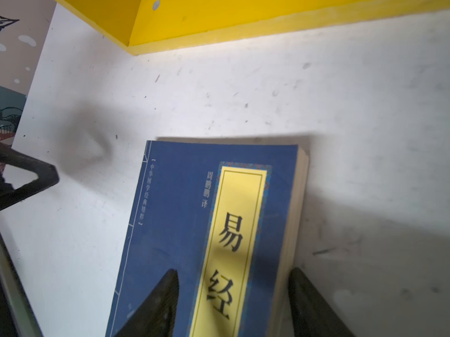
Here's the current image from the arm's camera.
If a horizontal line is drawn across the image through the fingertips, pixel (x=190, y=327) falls below it.
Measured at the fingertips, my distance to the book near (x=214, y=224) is 26 millimeters.
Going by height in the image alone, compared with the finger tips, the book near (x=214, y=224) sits higher.
